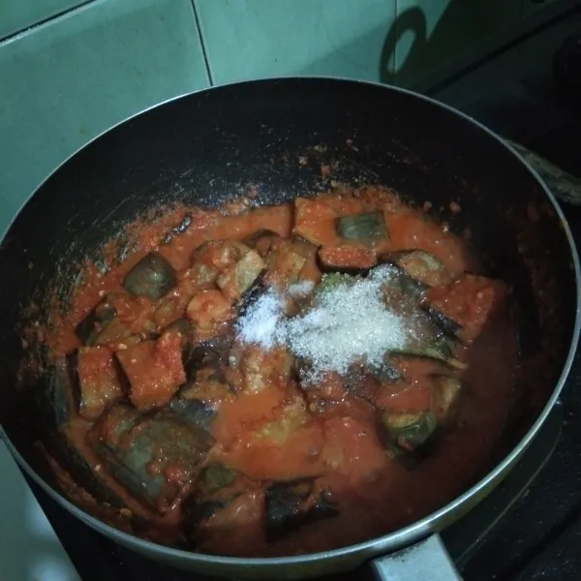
Along the camera's viewing axis, point <432, 64> is 59.4 centimetres out.
The range from the camera to the cooked vegetable chunk at <150, 452> is 44.5 centimetres.
The camera is separated from point <344, 408> by 46.1 centimetres.
